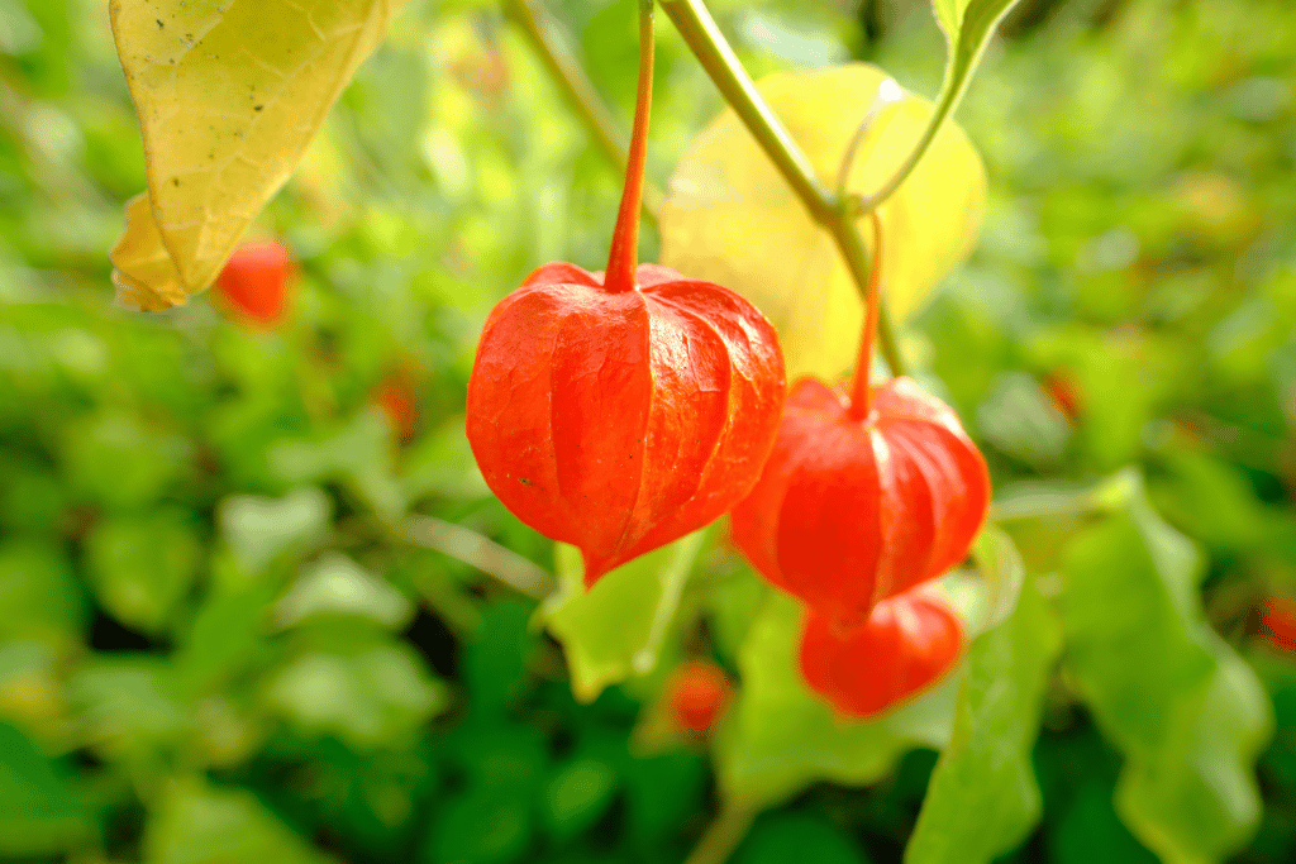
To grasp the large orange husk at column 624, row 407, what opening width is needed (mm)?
I'd say 44 millimeters.
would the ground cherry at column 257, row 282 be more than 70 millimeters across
no
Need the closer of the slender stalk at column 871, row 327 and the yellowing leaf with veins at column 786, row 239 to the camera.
It's the slender stalk.
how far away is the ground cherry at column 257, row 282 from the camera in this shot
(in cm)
Maybe 41.4 centimeters.
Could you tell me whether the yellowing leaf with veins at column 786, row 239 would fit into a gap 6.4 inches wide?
yes
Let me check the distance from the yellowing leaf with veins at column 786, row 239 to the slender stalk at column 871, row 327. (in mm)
Approximately 36 millimeters.
